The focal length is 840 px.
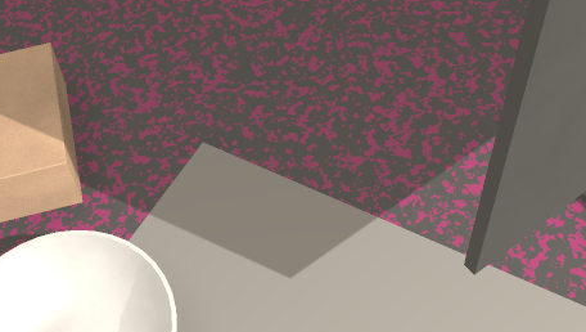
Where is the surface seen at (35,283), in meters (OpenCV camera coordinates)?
(-0.178, 0.082, 0.568)

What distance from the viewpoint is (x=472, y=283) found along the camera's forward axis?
22.84 inches

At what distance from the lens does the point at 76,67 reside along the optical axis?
0.714 metres

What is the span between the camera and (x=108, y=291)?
0.572 metres

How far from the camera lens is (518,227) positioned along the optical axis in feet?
1.519

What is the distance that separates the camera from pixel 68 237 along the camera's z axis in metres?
0.563

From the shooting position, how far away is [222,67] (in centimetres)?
70.7

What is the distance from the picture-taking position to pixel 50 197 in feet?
2.013

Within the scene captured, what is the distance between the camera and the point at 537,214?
47.0cm

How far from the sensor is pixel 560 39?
336 mm
